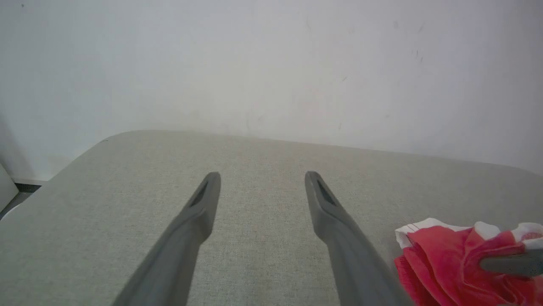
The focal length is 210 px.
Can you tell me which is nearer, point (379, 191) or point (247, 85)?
point (379, 191)

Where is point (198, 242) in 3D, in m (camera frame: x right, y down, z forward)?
(-0.026, 0.034, 0.075)

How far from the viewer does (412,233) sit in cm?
19.1

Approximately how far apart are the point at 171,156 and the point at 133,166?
0.056m

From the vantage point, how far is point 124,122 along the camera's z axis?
57.7 centimetres

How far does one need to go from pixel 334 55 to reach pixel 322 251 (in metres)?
0.440

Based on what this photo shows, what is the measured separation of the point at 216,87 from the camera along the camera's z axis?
0.530m

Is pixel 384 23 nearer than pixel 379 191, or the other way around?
pixel 379 191

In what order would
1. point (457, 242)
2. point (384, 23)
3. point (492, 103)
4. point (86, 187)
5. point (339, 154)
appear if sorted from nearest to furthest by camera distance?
1. point (457, 242)
2. point (86, 187)
3. point (339, 154)
4. point (384, 23)
5. point (492, 103)

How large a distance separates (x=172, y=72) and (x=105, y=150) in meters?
0.243

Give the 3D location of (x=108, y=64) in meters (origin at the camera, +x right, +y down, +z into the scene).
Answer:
(-0.392, -0.199, 0.493)

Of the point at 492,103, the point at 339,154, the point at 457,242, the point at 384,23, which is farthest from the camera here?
the point at 492,103

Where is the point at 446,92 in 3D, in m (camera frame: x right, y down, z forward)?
(0.472, -0.147, 0.550)

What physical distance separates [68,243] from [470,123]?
0.908 m

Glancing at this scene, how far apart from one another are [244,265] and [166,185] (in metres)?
0.156

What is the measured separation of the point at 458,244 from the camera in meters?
0.174

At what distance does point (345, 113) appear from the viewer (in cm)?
57.6

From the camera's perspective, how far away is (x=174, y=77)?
1.690 ft

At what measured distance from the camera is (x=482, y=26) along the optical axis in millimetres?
464

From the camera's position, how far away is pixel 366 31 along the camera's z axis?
1.538ft

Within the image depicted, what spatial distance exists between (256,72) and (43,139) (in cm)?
67.5

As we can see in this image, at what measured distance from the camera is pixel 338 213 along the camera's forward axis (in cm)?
7.6

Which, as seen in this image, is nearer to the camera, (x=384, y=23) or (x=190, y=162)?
(x=190, y=162)
